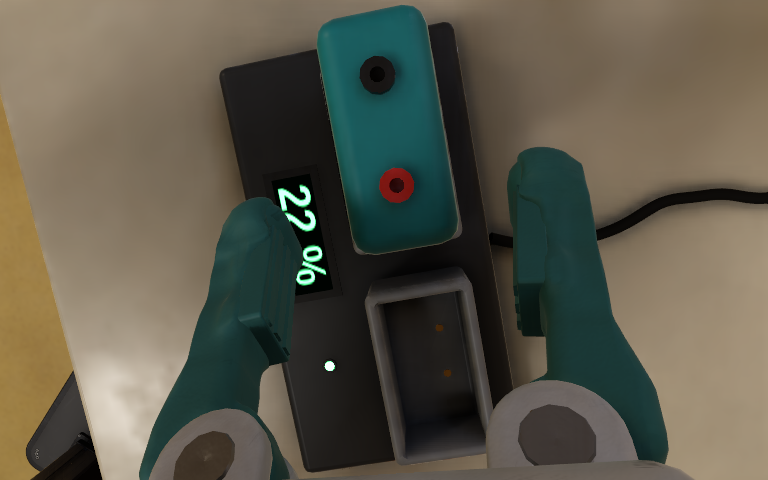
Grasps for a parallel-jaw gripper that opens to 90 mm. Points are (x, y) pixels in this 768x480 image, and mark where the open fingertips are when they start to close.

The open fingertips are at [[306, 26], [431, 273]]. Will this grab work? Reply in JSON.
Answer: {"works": true}

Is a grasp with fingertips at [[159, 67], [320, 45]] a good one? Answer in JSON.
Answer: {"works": false, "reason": "finger_hits_object"}

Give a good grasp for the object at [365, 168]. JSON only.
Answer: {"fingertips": [[310, 156], [473, 126]]}

